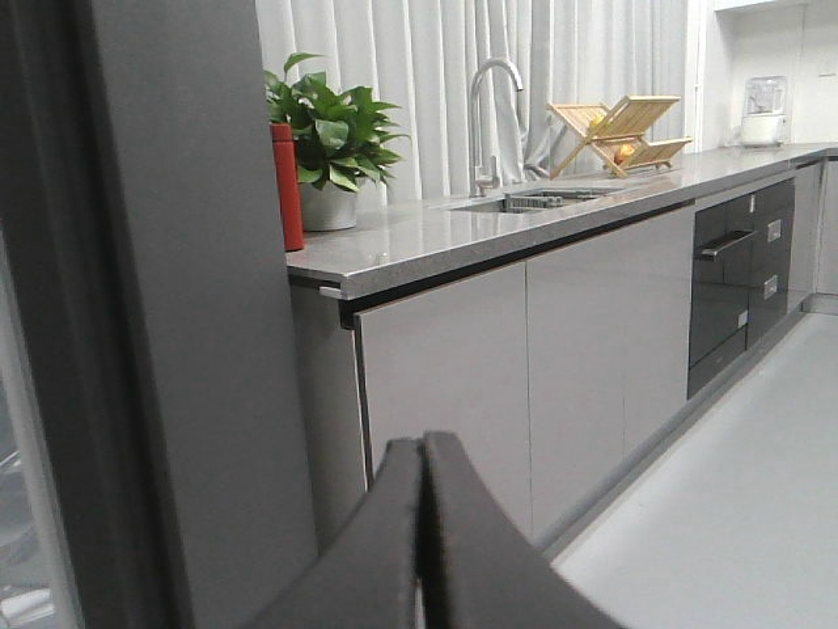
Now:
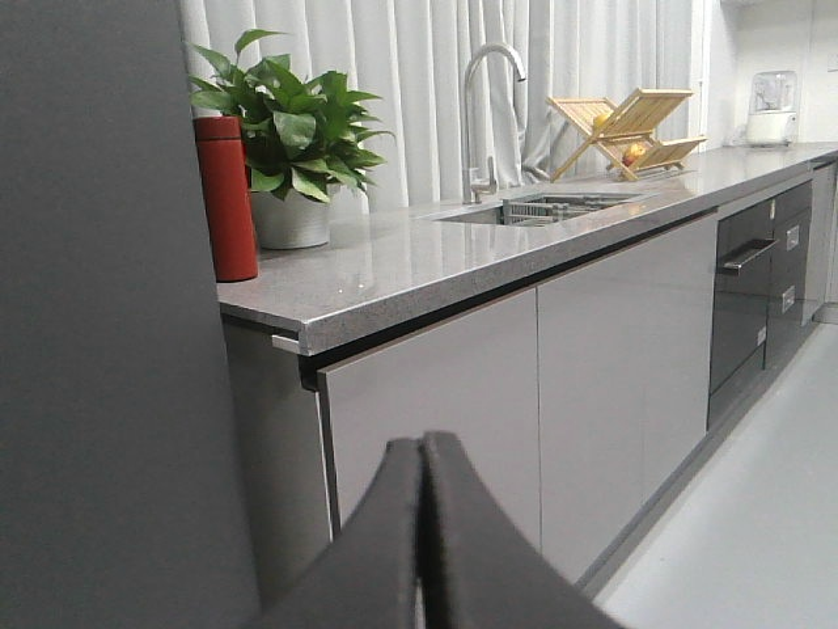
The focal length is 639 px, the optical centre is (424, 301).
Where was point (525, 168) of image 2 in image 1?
[527, 167]
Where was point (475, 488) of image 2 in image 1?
on the gripper
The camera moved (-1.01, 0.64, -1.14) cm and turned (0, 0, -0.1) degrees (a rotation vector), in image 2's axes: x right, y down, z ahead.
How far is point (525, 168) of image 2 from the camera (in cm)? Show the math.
In image 1: (527, 167)
Lens distortion: small
With the camera's turn undone = (527, 167) rotated by (0, 0, 0.1) degrees = (527, 167)
Parallax in x = 527 - 525 = 2 px, too small to triangulate
Estimated depth ≈ 225.0 cm
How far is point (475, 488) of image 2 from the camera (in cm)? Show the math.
In image 1: it moves with the camera, so can't triangulate
Estimated depth ≈ 9.3 cm
